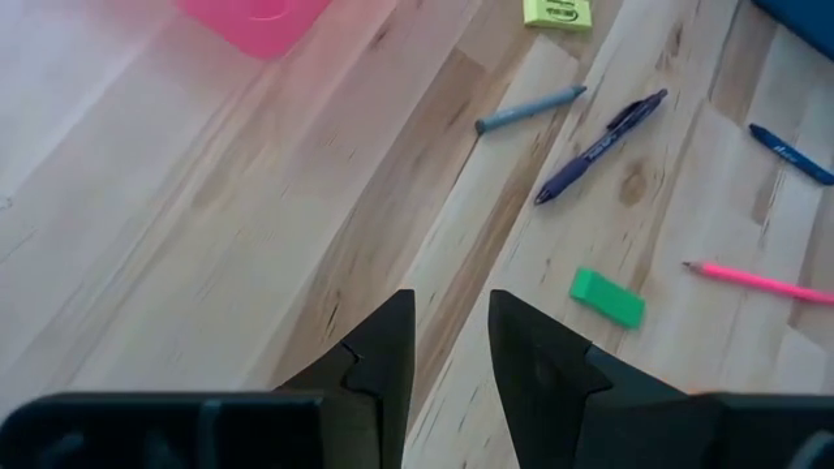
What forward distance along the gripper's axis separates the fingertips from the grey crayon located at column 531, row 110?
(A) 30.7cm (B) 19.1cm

(B) 19.1cm

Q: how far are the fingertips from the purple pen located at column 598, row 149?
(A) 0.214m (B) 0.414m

(A) 0.214m

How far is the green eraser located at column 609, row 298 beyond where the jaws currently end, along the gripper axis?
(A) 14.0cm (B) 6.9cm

(A) 14.0cm

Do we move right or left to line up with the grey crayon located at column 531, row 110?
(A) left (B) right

(B) right

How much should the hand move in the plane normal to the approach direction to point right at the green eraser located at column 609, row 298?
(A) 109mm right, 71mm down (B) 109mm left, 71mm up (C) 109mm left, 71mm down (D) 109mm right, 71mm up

(A) 109mm right, 71mm down

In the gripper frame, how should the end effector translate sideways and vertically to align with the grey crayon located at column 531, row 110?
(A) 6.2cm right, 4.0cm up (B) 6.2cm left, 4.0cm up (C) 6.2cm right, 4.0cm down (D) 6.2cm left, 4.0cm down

(A) 6.2cm right, 4.0cm up

